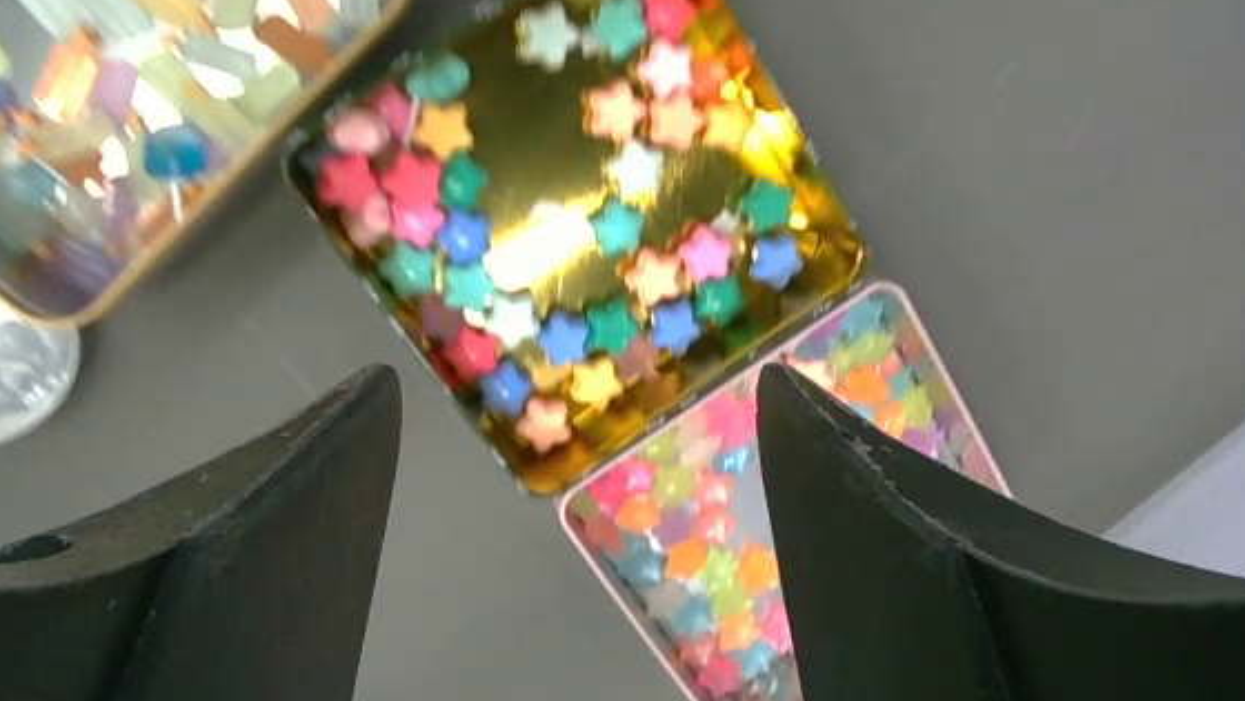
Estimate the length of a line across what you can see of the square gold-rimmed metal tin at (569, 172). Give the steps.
Actual span ≈ 17.9 cm
Opposite edges: (470, 25), (712, 382)
Span in the image = √((712 - 470)² + (382 - 25)²) = 431 px
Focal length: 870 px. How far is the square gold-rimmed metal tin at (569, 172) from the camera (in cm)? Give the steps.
Distance from the camera = focal length × actual span / span in the image = 870 × 17.9 / 431 = 36.1 cm
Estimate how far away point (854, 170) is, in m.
0.401
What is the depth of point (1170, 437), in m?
0.470
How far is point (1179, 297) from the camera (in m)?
0.451
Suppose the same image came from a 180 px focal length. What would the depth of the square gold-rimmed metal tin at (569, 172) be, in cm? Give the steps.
Distance from the camera = focal length × actual span / span in the image = 180 × 17.9 / 431 = 7.5 cm
